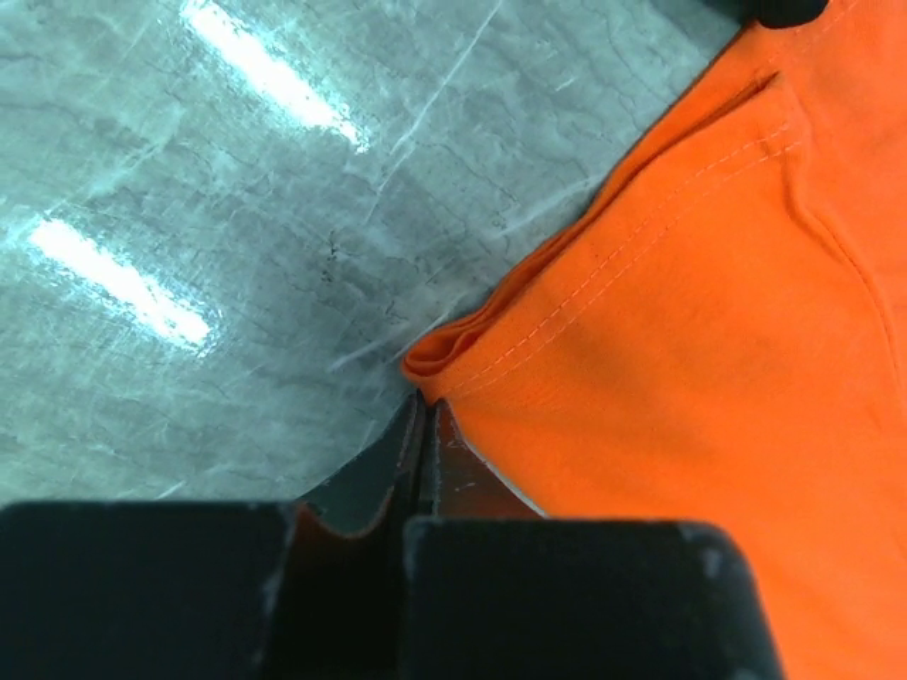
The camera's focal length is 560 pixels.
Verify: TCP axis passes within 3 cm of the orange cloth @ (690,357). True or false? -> false
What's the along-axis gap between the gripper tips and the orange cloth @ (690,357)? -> around 24 mm
